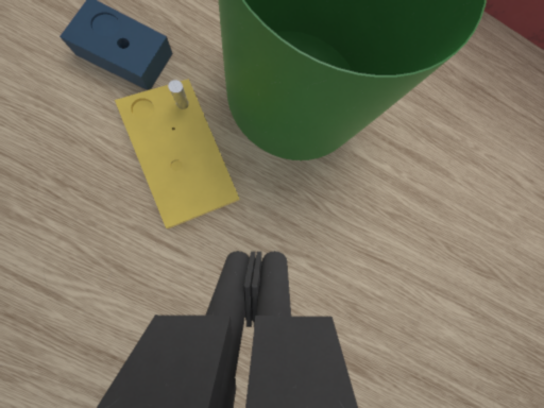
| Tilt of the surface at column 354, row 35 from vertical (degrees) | 1 |
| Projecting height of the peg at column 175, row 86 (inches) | 1.5 |
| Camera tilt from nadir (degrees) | 11 |
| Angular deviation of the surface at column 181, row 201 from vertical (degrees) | 90 |
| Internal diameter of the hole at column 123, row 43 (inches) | 0.6 |
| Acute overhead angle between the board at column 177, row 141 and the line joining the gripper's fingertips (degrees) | 66 |
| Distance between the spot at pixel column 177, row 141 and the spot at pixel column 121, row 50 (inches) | 5.2 |
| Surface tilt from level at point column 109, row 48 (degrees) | 0 |
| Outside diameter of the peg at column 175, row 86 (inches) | 0.6 |
